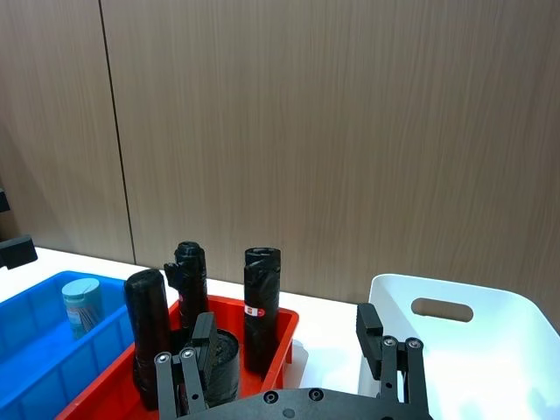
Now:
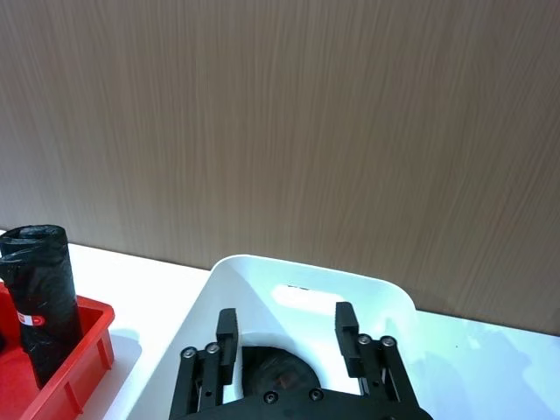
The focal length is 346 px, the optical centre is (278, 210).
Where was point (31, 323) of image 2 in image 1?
[256, 314]
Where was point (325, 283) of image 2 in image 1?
[456, 294]
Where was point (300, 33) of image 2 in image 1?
[422, 121]
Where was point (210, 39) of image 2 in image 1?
[358, 128]
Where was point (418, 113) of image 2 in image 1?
[513, 168]
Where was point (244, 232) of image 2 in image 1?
[372, 267]
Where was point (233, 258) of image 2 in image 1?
[381, 276]
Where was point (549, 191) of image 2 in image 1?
out of view
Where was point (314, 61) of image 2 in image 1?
[432, 138]
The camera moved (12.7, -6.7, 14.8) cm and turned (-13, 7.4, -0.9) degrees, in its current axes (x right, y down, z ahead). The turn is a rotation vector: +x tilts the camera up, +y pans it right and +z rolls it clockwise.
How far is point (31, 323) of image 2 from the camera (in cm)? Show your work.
Same point in image 1: (256, 314)
Lens distortion: small
Corrected for the turn = (256, 314) rotated by (13, -7.4, 0.9) degrees = (211, 233)
Parallax in x = 211 - 31 = 180 px
Pixels from centre = 211 - 278 = -67 px
Depth = (focal length * move right - pixels from centre * move ahead) / parallax = (346 * 12.7 - (-67) * 14.8) / 180 = (4394.2 - (-991.6)) / 180 = 5385.8 / 180 = 29.9 cm
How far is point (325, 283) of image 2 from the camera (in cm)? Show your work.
Same point in image 1: (456, 294)
Lens distortion: small
Corrected for the turn = (456, 294) rotated by (13, -7.4, 0.9) degrees = (398, 214)
Parallax in x = 398 - 325 = 73 px
Pixels from centre = 398 - 278 = 120 px
Depth = (focal length * move right - pixels from centre * move ahead) / parallax = (346 * 12.7 - 120 * 14.8) / 73 = (4394.2 - 1776) / 73 = 2618.2 / 73 = 35.9 cm
